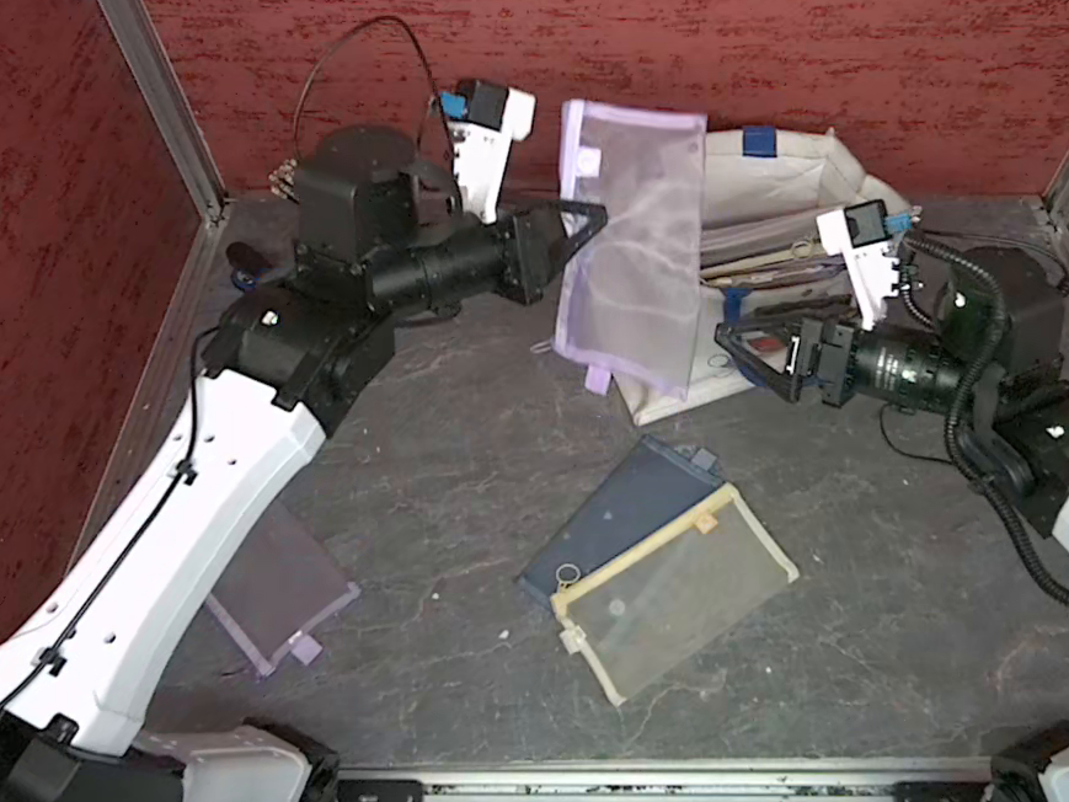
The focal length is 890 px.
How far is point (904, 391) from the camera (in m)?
0.626
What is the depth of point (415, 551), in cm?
91.8
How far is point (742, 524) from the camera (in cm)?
91.7
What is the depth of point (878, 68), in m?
1.101
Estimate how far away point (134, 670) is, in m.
0.413
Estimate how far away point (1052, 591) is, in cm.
50.3
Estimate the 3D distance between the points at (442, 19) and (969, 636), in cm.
86.8
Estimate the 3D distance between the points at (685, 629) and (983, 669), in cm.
28.2
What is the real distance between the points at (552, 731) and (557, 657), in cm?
6.3
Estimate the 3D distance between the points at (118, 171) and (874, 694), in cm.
99.2
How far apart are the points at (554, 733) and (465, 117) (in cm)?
56.7
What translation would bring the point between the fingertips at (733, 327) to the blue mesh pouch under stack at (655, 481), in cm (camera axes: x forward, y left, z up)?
25.3, 4.6, -17.9
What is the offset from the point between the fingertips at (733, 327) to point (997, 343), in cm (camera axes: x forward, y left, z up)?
-15.9, -13.8, -0.2
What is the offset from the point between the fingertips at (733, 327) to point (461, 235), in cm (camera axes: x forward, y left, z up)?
-11.6, 19.8, 6.7
